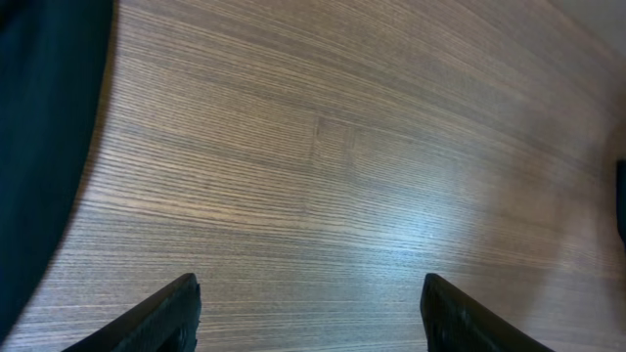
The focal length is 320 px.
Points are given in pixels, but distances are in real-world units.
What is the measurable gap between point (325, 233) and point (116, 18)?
209mm

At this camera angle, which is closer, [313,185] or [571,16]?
[313,185]

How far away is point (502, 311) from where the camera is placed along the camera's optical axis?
1.146ft

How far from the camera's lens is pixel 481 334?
0.063m

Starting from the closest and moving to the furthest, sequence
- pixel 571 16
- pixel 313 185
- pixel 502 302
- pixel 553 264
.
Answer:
pixel 313 185
pixel 502 302
pixel 553 264
pixel 571 16

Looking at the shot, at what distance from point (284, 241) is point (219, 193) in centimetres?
6.0

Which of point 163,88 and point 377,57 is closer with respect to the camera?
point 163,88

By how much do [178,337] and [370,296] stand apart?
0.216 metres

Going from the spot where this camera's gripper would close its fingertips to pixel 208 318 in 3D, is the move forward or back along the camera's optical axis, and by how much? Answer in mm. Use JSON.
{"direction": "forward", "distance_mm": 116}

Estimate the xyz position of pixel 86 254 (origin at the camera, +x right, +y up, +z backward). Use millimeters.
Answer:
(-133, -46, -185)

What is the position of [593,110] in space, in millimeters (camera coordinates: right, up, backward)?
(438, 105, -492)

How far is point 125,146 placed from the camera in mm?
199

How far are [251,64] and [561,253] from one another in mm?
453

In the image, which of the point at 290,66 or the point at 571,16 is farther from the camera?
the point at 571,16

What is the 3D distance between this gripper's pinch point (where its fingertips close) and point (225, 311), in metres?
0.148

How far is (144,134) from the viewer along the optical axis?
0.205 metres

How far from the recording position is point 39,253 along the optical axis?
0.168 m

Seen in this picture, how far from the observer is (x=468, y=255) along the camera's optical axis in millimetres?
331

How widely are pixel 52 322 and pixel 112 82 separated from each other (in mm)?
144

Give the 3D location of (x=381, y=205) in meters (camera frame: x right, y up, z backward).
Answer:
(0.062, -0.026, -0.287)

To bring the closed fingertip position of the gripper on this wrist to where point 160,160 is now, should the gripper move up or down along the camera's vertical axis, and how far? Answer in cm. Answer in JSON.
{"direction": "up", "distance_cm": 4.4}

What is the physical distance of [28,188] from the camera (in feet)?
0.533

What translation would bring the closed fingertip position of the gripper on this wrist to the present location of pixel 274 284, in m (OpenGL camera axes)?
(-0.028, -0.046, -0.139)

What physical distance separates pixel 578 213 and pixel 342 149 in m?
0.396

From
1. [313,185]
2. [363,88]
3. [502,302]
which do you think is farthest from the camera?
[502,302]

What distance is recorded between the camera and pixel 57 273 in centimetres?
17.8

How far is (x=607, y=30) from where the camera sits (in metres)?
0.508
